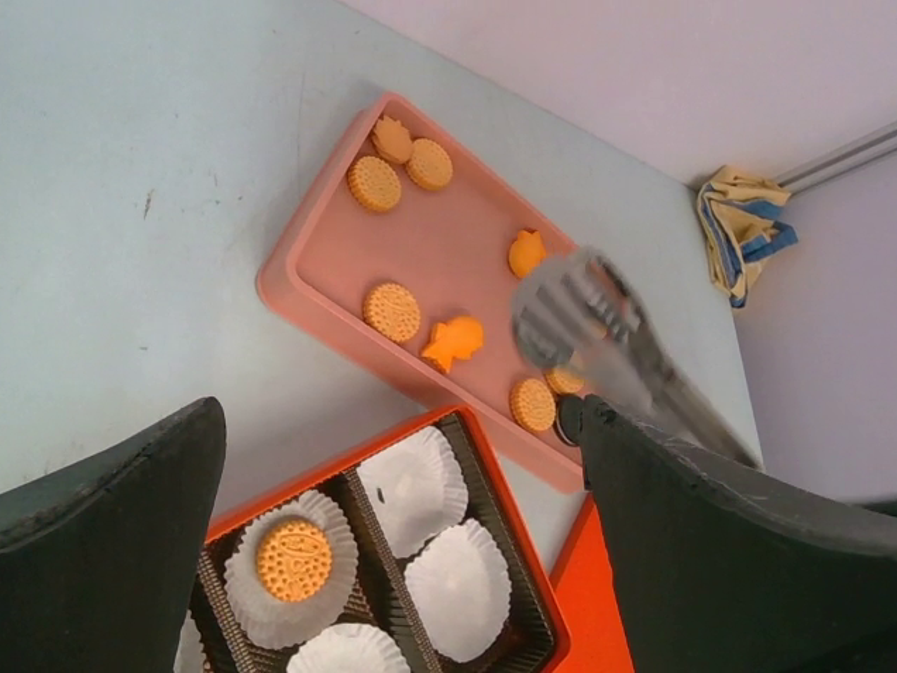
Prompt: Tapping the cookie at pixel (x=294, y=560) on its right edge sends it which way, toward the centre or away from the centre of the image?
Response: Away from the centre.

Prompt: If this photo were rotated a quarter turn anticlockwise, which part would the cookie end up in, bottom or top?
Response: Bottom.

